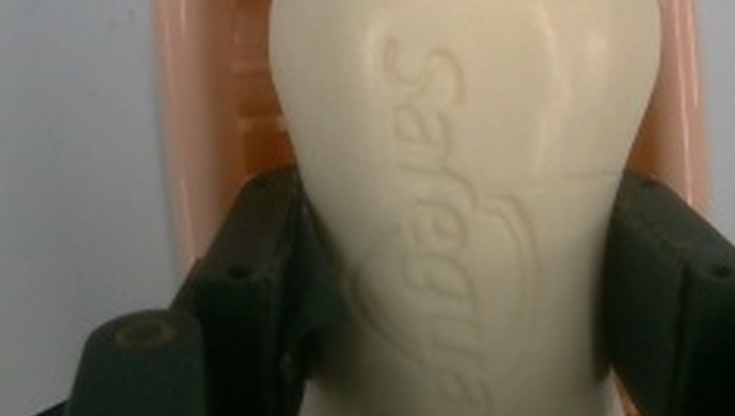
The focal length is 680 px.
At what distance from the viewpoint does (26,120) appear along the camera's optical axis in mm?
134

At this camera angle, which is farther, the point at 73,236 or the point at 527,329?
the point at 73,236

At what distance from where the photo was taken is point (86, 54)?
0.436 feet

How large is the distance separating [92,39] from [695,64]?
4.72 inches

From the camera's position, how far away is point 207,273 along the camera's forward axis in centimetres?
7.3

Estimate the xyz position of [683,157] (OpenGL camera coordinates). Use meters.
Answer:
(0.063, 0.010, -0.132)

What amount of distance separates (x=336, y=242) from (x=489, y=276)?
0.019 metres

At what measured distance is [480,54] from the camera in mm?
76

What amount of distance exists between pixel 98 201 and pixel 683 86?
11.9 cm

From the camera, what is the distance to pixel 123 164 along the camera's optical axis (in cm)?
13.7

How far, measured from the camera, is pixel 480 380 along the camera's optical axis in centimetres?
8.4

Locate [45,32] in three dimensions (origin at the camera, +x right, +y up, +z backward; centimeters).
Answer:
(-6.3, 3.4, -13.2)

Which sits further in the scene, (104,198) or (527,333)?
(104,198)

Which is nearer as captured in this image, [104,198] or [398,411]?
[398,411]

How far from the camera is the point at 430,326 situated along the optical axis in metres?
0.083

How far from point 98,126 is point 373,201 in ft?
0.258

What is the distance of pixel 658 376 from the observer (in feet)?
0.255

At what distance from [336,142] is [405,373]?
3.0 cm

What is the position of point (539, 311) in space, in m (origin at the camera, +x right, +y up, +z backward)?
(0.021, -0.012, -0.083)

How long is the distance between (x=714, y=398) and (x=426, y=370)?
0.106 feet

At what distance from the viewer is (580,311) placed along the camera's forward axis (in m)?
0.086
